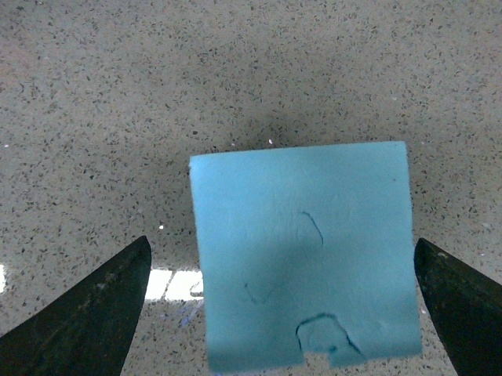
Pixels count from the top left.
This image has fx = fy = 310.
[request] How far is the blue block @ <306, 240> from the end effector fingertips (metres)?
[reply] about 0.023 m
